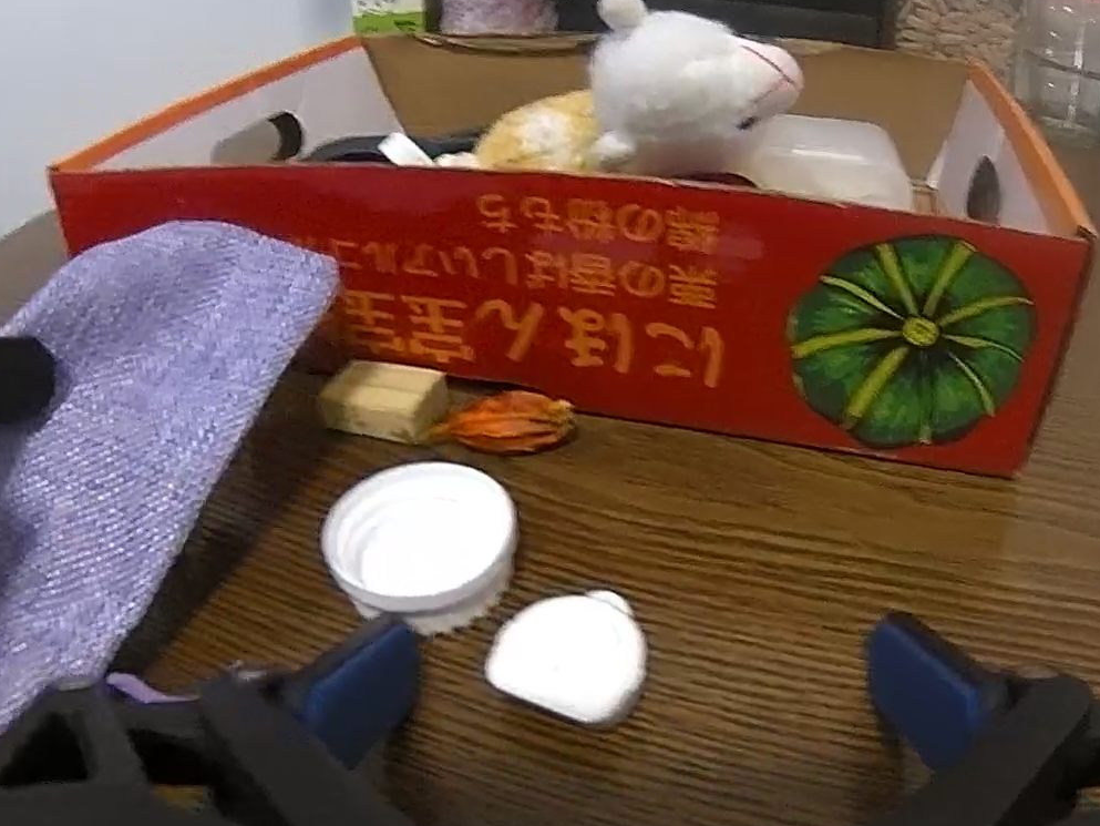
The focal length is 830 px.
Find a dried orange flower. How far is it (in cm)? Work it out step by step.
Pixel: (512, 421)
Endpoints: (442, 422), (576, 422)
Apparent span = 576 - 442 = 134 px
Real span ≈ 3.6 cm
Distance from the camera = focal length × real span / apparent span = 830 × 3.6 / 134 = 22.3 cm
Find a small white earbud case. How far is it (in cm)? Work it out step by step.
Pixel: (568, 668)
Endpoints: (503, 622), (646, 677)
Apparent span = √((646 - 503)² + (677 - 622)²) = 153 px
Real span ≈ 3.0 cm
Distance from the camera = focal length × real span / apparent span = 830 × 3.0 / 153 = 16.3 cm
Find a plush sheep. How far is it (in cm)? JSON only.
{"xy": [678, 95], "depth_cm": 23.0}
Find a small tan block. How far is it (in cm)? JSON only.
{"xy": [379, 397], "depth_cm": 22.0}
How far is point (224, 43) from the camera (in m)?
0.850
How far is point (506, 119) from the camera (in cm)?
29.5
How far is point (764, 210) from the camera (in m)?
0.180
